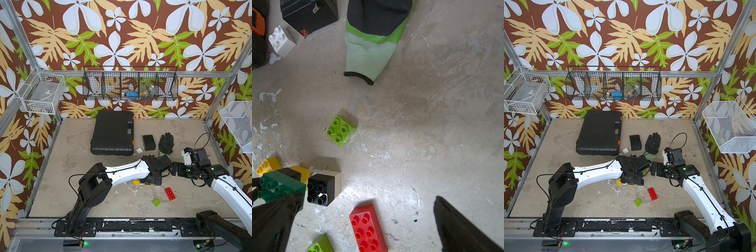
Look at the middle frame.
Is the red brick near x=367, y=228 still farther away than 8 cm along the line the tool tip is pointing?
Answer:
no
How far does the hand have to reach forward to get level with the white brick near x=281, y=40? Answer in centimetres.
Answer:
Roughly 21.3 cm.
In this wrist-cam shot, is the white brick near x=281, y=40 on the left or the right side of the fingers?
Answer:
Going by the photo, left.
